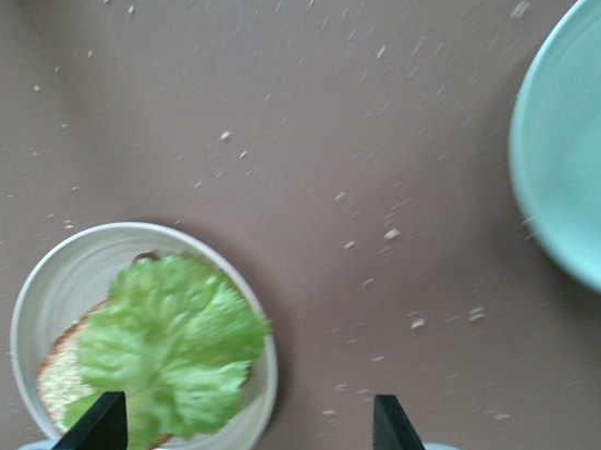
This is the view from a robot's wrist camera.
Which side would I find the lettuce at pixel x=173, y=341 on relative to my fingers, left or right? Left.
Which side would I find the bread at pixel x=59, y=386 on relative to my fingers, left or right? Left.
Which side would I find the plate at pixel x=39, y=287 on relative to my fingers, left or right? Left.
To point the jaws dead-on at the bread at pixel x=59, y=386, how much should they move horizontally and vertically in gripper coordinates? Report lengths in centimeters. 15.4 cm to the left, then 5.8 cm down.
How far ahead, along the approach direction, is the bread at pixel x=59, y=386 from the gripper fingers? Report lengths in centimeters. 14.3 cm.
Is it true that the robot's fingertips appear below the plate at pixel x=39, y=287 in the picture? Yes.
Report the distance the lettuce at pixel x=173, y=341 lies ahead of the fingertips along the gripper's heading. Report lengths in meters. 0.096 m.
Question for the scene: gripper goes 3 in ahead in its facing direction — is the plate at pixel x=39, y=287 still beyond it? Yes.
